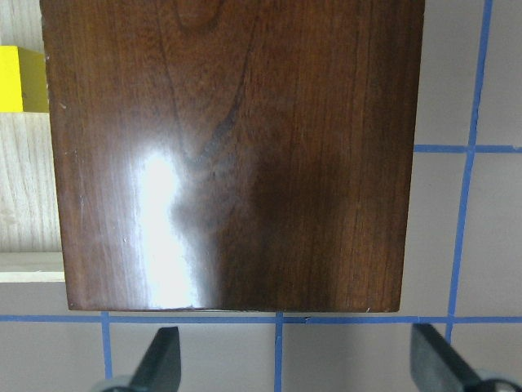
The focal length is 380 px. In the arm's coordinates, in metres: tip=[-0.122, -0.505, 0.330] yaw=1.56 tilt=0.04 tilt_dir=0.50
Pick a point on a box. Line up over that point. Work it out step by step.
Box: pixel (236, 154)
Spot straight below the gripper: (277, 249)
Offset right in the picture ~ -0.029 m
Offset up in the picture ~ 0.071 m
Picture right, in the arm's axes = (cos(yaw), sin(yaw)) = (cos(1.56), sin(1.56)) = (0.011, 1.000)
Picture up, in the arm's axes = (-sin(yaw), cos(yaw)) = (-1.000, 0.011)
Move = offset right * picture right + offset up * picture up = -0.029 * (0.011, 1.000) + 0.071 * (-1.000, 0.011) = (-0.071, -0.028) m
New position = tip + move = (-0.122, -0.505) + (-0.071, -0.028) = (-0.193, -0.533) m
Length of the move = sqrt((-0.071)**2 + (-0.028)**2) = 0.076 m
Lined up to begin with (within 0.02 m)? 0.076 >= 0.02, so no
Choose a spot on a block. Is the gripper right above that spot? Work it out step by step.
Block: pixel (20, 77)
Spot straight below the gripper: (277, 249)
Offset right in the picture ~ -0.196 m
Offset up in the picture ~ 0.134 m
Picture right, in the arm's axes = (cos(yaw), sin(yaw)) = (cos(1.56), sin(1.56)) = (0.011, 1.000)
Picture up, in the arm's axes = (-sin(yaw), cos(yaw)) = (-1.000, 0.011)
Move = offset right * picture right + offset up * picture up = -0.196 * (0.011, 1.000) + 0.134 * (-1.000, 0.011) = (-0.136, -0.195) m
New position = tip + move = (-0.122, -0.505) + (-0.136, -0.195) = (-0.258, -0.700) m
Length of the move = sqrt((-0.136)**2 + (-0.195)**2) = 0.238 m
Lined up (within 0.02 m)? 0.238 >= 0.02, so no
